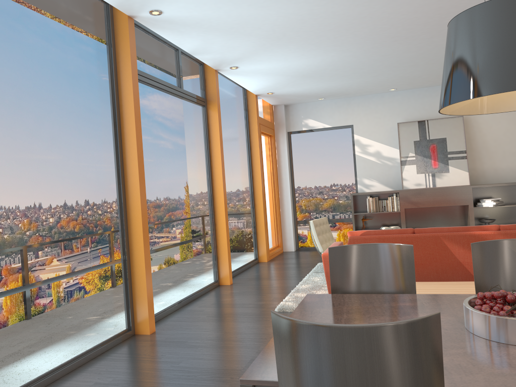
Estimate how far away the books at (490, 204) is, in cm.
810.6
